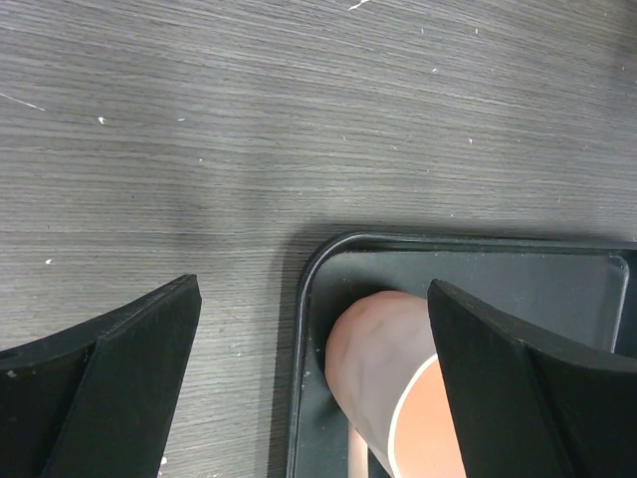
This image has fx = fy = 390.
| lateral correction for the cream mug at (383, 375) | right |
